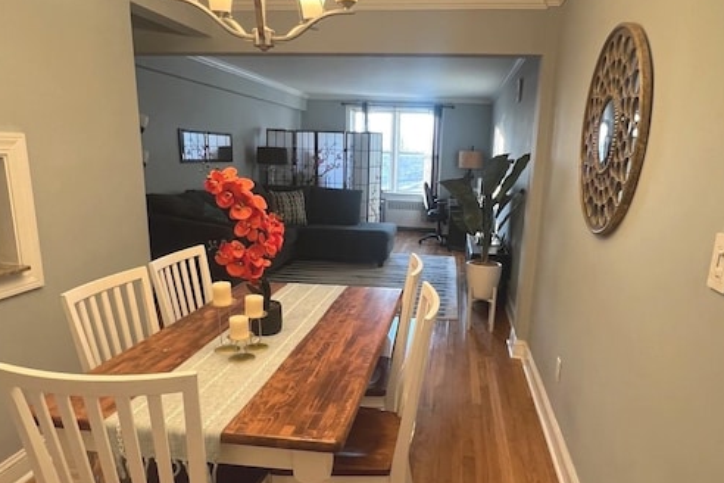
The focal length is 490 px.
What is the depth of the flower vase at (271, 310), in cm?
188.2
